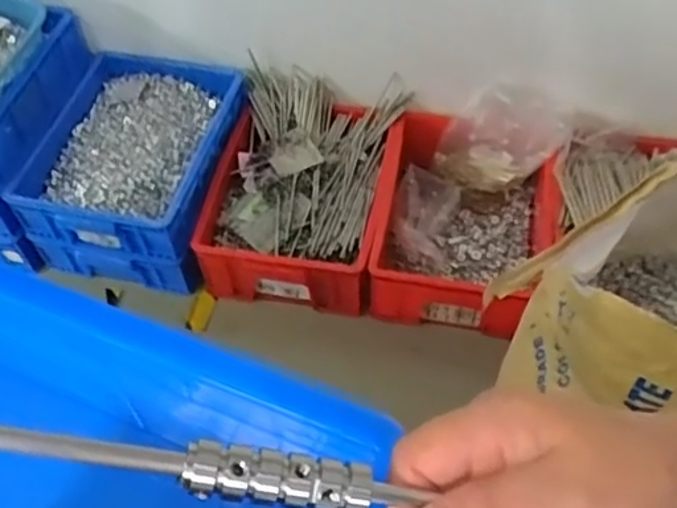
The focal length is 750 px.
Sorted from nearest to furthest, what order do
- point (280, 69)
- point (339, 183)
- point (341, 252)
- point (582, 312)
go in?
point (582, 312) → point (341, 252) → point (339, 183) → point (280, 69)

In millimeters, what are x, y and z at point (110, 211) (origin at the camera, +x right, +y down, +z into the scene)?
(-402, -75, 1347)

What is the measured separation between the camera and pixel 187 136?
1500mm

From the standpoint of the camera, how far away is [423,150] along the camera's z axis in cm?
160.1

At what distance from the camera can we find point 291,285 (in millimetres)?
1381

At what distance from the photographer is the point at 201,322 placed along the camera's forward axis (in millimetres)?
1428

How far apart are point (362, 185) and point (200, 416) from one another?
111.5 cm

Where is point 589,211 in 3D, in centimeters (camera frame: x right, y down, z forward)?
(45.2, -7.7, 133.6)

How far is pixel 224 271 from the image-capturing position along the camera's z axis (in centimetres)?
137.9

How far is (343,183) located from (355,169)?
0.049m

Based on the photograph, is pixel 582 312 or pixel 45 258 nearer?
pixel 582 312

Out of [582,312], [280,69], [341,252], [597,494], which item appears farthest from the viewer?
[280,69]

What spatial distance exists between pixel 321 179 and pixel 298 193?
0.195 ft

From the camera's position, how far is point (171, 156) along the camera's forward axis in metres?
1.454

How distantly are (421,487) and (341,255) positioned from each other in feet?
3.412

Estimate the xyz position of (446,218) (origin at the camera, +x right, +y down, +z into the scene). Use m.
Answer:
(0.222, -0.071, 1.533)

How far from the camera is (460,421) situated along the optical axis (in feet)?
0.903

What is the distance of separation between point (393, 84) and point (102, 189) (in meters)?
0.605

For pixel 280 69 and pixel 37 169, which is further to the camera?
pixel 280 69

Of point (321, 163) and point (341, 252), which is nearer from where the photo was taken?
point (341, 252)

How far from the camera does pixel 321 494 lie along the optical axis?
26.2cm

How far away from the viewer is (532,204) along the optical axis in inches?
60.54

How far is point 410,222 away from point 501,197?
7.47 inches
